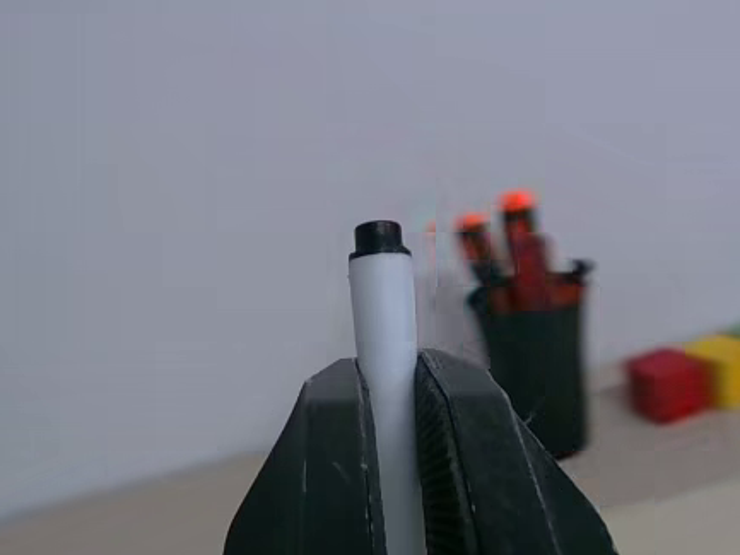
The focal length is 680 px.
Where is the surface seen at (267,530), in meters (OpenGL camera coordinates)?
(-0.010, -0.025, -0.064)

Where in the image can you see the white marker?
[381, 349]

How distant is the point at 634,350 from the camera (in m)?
0.606

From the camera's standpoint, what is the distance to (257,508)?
68 mm

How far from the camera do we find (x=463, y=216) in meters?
0.561

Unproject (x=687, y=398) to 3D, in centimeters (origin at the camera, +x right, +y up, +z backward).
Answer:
(23.1, -8.9, -50.0)

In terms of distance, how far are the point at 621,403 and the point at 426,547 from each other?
49.3 cm

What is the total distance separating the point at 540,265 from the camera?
0.454 meters

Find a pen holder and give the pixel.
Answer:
(532, 356)

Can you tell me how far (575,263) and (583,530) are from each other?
1.433 ft

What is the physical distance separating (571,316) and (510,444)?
16.26 inches

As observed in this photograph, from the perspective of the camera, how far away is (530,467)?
0.069 meters

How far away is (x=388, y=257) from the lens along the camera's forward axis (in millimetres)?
101

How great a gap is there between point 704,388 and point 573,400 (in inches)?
4.08

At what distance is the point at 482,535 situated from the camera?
0.197ft

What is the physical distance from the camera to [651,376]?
0.499 metres
